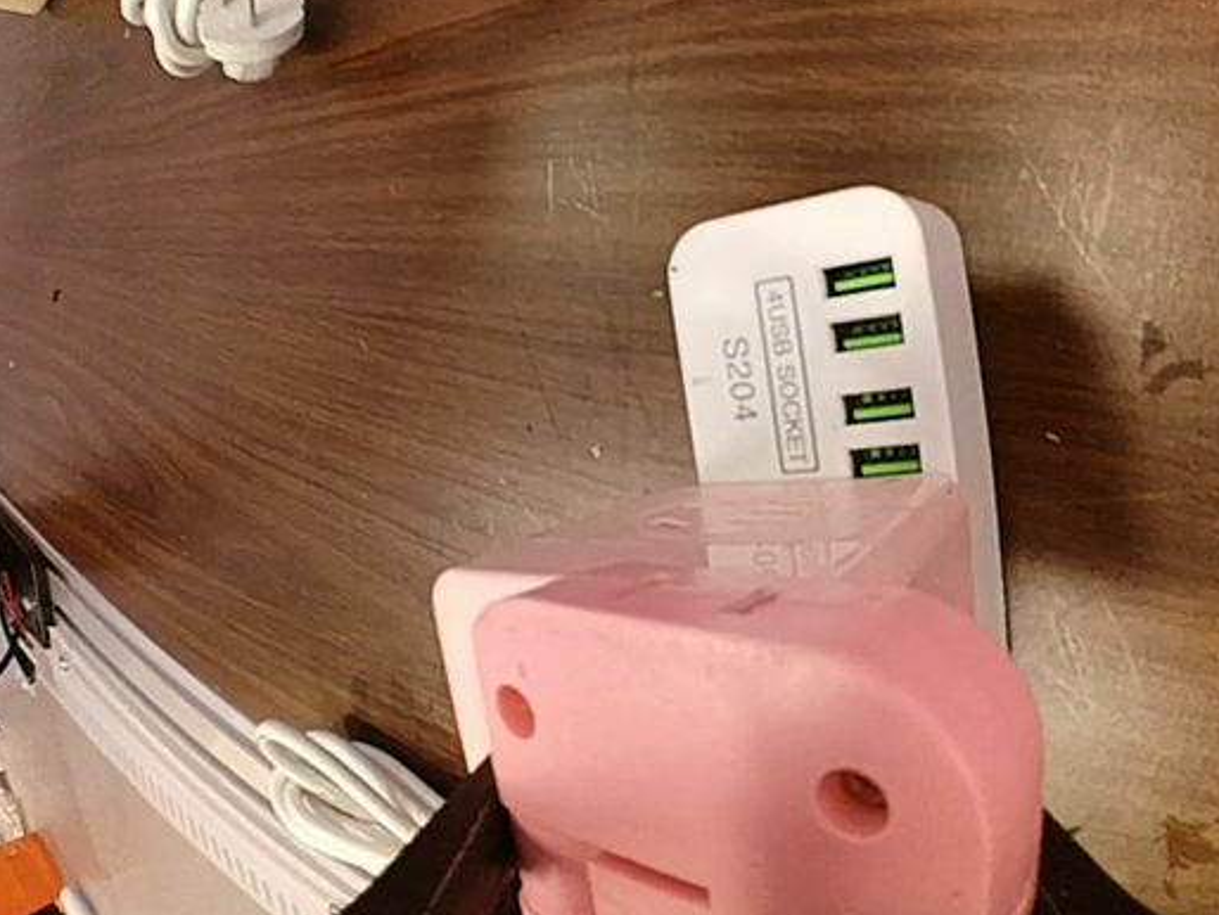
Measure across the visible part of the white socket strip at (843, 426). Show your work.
Physical size ≈ 5.4 cm
Endpoints: (694, 450), (985, 405)
Size in pixels = √((985 - 694)² + (450 - 405)²) = 294 px
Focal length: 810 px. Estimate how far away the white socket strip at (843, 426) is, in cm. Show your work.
Distance from the camera = focal length × physical size / size in pixels = 810 × 5.4 / 294 = 14.9 cm
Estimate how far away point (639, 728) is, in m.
0.062
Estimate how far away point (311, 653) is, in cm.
24.8
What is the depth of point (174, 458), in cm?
27.9
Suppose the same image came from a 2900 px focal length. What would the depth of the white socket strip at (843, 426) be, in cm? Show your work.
Distance from the camera = focal length × physical size / size in pixels = 2900 × 5.4 / 294 = 53.3 cm
